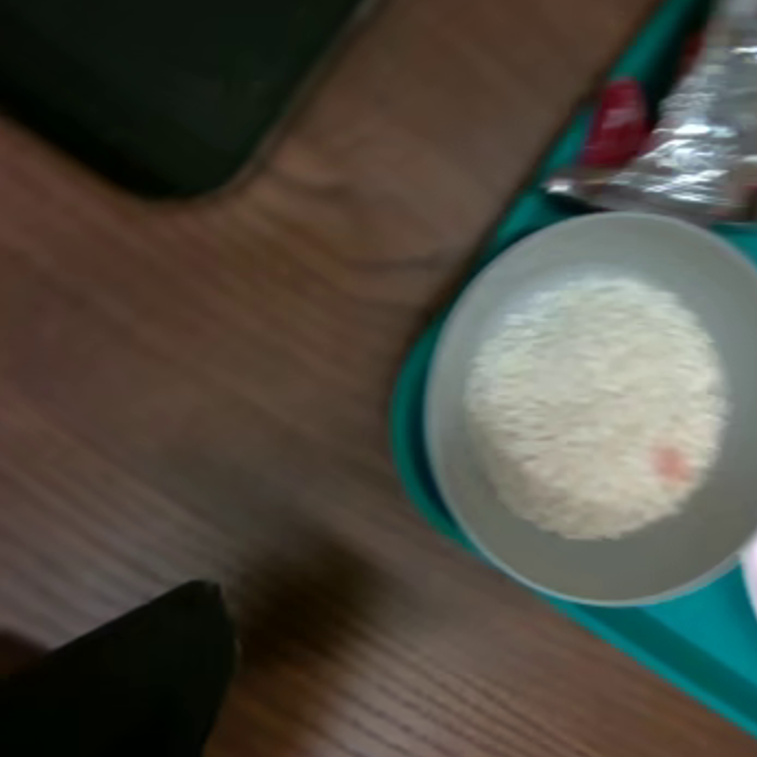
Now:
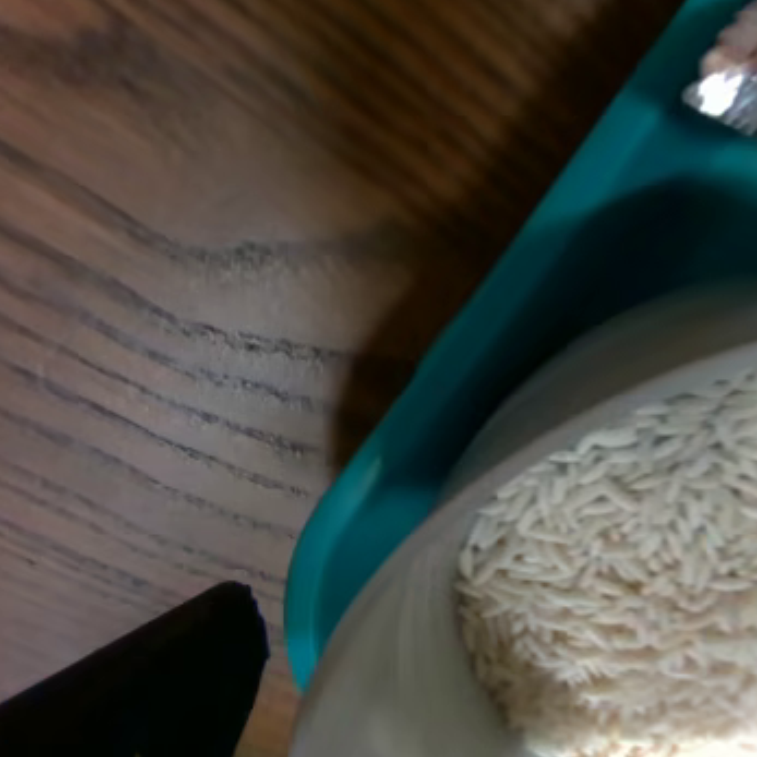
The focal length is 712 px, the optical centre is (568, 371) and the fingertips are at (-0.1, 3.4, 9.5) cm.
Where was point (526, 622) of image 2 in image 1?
[497, 420]
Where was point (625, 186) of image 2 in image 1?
[529, 225]
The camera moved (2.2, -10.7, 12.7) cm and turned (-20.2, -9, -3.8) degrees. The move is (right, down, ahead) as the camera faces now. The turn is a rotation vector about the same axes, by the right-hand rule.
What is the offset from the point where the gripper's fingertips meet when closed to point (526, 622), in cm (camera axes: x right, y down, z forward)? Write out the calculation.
In image 1: (497, 420)
Lens distortion: small
Corrected for the turn = (497, 420) rotated by (20.2, 9, 3.8) degrees = (615, 162)
Disparity in y = 162 - 622 = -460 px
Pixels from centre = 162 - 371 = -209 px
Depth = (focal length * move down - pixels from centre * move ahead) / disparity = (712 * (-10.7) - (-209) * 12.7) / (-460) = (-7618.4 - (-2654.3)) / (-460) = -4964.1 / (-460) = 10.8 cm
Right of the camera = (x - centre x) * depth / focal length = (526 - 568) * 10.8 / 712 = -0.6 cm
Down from the camera = (y - centre y) * depth / focal length = (622 - 371) * 10.8 / 712 = 3.8 cm
Offset = (right, down, depth) - fingertips = (-0.6, 3.8, 10.8) - (-0.1, 3.4, 9.5) = (-0.5, 0.4, 1.3) cm
Between the fingers? maybe
